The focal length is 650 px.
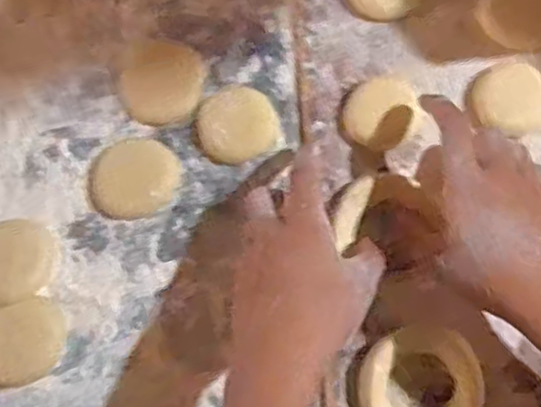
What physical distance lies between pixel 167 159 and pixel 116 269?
85mm

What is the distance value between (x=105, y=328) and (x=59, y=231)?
0.077m

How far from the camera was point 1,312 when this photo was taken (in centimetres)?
48.6

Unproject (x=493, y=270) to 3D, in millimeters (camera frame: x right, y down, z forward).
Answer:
(126, 38, 359)

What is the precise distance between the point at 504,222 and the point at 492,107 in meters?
0.124

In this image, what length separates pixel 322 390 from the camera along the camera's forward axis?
449mm

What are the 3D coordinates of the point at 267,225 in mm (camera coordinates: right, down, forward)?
(-1, 12, 409)

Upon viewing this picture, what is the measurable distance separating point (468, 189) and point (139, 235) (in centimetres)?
23.9

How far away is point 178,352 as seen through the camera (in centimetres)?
46.7

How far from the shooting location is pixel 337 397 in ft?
1.459

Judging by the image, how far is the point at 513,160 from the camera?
15.90 inches

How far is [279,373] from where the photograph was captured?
362 mm

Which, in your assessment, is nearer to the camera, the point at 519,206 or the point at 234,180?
the point at 519,206

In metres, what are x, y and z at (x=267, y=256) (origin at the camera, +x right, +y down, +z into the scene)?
(-0.001, 0.030, 0.387)

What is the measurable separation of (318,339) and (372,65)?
215mm

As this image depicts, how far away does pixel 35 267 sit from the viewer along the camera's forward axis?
0.491 meters

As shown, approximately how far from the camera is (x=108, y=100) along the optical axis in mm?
511

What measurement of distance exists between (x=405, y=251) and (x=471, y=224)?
8.0 cm

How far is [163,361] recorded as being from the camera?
468 millimetres
